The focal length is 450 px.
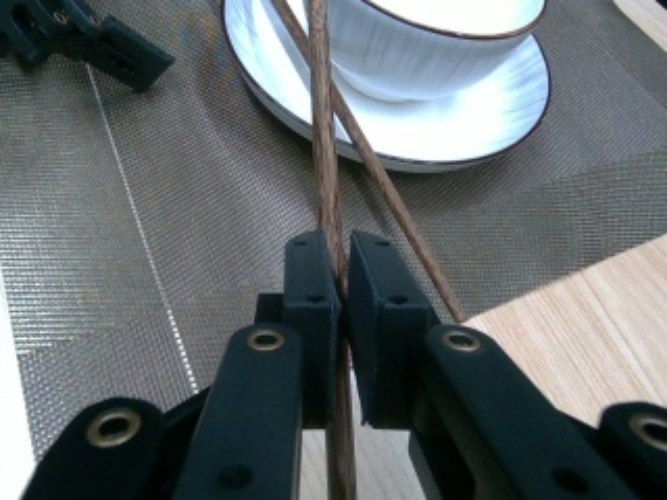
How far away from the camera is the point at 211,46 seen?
0.254 meters

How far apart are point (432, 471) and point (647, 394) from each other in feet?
0.628

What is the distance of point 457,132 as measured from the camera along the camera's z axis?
0.255m

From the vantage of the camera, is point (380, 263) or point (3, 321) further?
point (3, 321)

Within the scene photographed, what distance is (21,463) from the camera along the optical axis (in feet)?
0.460

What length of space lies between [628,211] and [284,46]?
0.214 meters

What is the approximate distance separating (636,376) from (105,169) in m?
0.260

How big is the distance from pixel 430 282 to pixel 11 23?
0.651ft

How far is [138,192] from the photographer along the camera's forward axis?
19.8 cm

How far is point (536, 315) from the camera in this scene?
0.720ft

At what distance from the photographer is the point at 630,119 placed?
0.312 meters

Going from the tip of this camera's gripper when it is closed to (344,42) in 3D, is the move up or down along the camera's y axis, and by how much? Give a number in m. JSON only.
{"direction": "up", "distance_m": 0.099}

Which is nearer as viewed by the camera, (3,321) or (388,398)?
(388,398)

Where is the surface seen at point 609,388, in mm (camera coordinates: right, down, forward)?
(121, 61, 211)

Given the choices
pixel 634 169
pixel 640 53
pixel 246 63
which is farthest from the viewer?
pixel 640 53

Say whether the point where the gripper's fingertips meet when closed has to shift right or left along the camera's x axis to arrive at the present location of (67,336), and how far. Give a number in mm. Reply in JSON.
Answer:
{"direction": "left", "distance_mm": 98}

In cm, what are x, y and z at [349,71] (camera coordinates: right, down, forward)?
(0.7, -8.6, 22.1)

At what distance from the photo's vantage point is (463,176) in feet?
0.827

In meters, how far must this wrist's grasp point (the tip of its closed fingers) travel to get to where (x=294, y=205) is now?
0.108

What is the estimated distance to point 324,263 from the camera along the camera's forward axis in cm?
9.3

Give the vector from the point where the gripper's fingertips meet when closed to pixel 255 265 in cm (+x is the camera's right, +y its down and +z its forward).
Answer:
(-3.2, 0.0, 8.3)

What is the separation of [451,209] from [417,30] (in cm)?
9.1

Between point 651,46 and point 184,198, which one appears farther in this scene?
point 651,46

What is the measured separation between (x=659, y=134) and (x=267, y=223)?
0.884ft

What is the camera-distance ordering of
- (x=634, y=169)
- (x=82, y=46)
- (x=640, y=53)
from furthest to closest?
(x=640, y=53) > (x=634, y=169) > (x=82, y=46)

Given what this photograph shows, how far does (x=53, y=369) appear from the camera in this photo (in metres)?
0.156

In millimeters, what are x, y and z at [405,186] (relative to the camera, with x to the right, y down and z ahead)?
(36, -33, 238)
